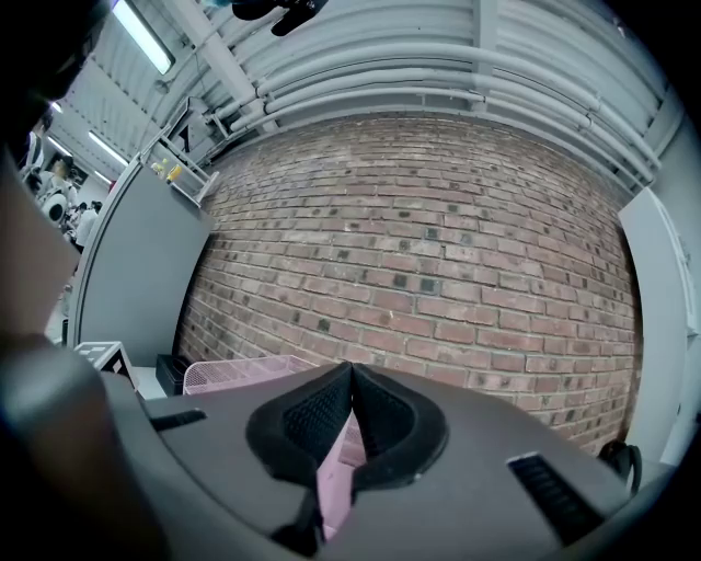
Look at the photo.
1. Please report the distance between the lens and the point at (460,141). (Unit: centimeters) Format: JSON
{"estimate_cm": 60.0}
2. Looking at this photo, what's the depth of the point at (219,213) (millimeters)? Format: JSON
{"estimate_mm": 904}
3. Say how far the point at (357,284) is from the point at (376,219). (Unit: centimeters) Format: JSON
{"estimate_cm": 24.3}
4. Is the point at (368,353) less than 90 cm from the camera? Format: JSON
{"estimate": true}
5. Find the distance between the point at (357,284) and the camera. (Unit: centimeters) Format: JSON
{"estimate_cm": 50.4}
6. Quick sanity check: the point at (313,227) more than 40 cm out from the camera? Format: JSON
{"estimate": true}
